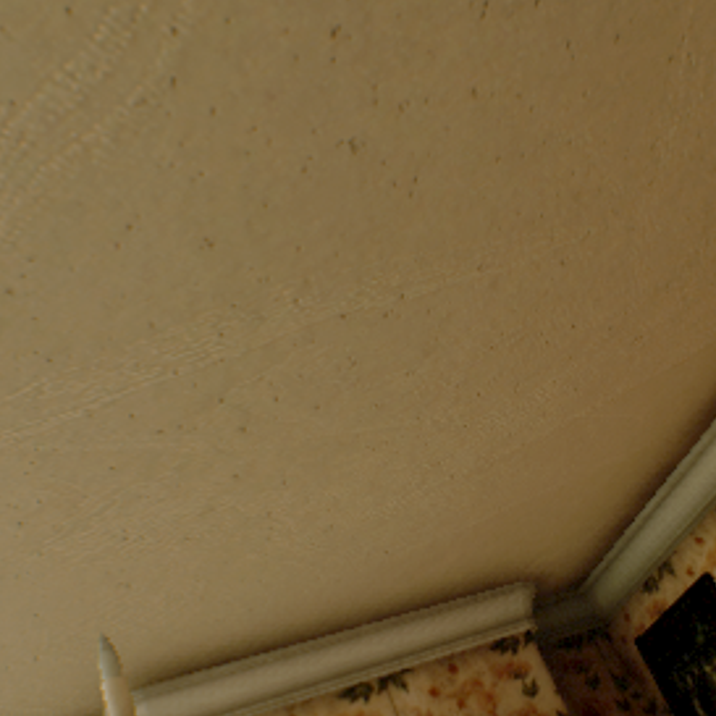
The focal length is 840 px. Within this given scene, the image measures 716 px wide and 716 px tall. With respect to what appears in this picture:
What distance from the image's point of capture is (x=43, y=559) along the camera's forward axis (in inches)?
101

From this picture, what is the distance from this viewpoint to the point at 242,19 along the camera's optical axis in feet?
5.16

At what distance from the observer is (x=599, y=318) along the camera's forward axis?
8.36 ft

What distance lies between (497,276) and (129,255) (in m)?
0.90

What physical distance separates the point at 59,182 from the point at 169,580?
1587 millimetres

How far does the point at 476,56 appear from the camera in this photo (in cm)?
175

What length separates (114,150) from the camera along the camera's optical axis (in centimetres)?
168

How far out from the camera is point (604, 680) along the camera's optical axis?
13.8ft

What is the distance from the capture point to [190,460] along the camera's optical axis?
7.97ft

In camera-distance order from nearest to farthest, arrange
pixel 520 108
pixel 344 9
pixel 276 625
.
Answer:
pixel 344 9
pixel 520 108
pixel 276 625

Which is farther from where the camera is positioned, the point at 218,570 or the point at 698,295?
the point at 218,570

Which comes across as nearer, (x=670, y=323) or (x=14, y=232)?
(x=14, y=232)

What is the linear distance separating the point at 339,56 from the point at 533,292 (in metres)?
0.92

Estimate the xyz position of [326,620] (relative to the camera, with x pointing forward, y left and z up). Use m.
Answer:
(3.59, 0.13, -1.14)

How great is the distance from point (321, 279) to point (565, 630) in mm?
3053

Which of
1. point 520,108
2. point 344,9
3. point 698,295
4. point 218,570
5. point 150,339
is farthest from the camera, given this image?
point 218,570

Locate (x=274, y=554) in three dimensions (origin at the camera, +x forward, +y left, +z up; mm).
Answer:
(2992, 282, -700)

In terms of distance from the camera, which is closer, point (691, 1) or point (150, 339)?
point (691, 1)

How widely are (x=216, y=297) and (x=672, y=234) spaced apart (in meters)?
1.26

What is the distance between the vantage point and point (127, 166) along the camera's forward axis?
1.71 m

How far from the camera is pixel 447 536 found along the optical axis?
3.37 m

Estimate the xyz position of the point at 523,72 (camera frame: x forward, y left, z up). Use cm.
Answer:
(180, -35, 57)

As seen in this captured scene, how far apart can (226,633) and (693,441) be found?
6.96 ft
